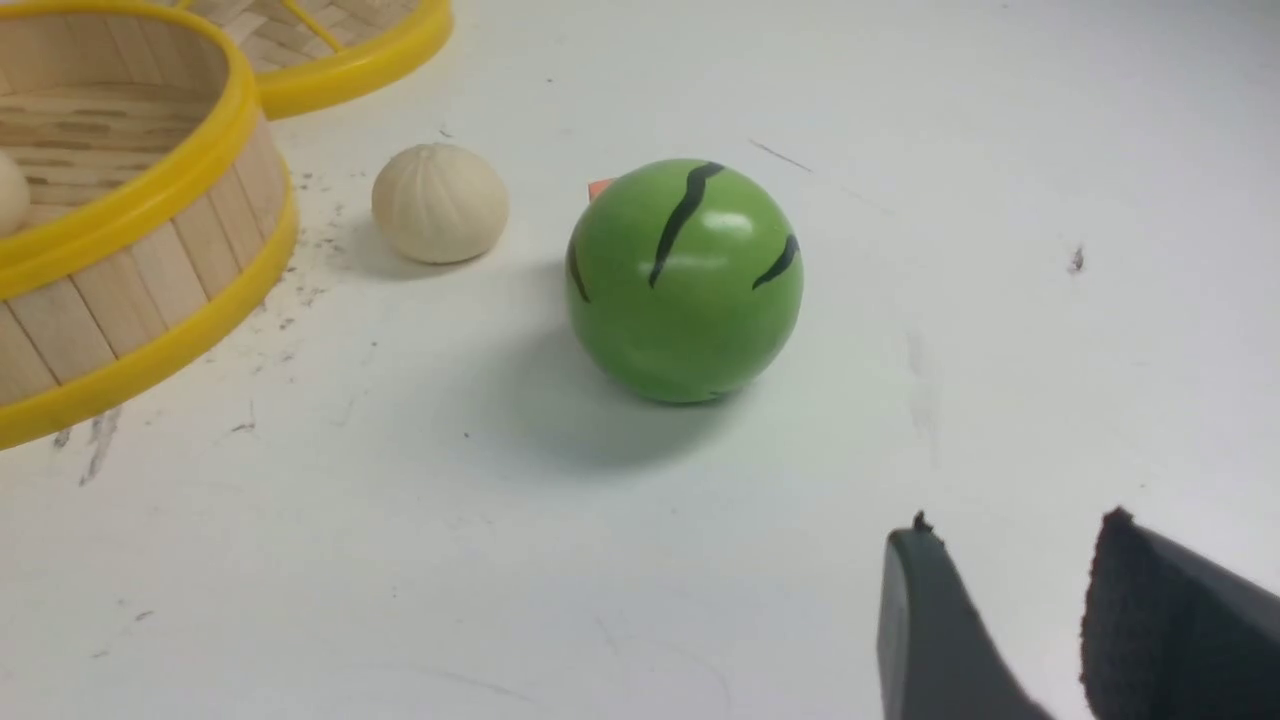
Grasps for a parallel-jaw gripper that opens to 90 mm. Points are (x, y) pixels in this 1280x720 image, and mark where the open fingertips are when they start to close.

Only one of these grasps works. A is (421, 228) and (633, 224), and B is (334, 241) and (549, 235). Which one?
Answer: B

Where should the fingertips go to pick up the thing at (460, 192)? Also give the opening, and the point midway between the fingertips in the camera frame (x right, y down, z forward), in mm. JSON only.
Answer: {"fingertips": [[361, 245], [531, 214]], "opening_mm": 69, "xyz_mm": [-85, -60, 368]}

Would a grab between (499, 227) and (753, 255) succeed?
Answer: No

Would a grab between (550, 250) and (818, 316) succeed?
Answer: Yes

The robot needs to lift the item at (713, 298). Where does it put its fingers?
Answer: [[542, 297], [827, 267]]

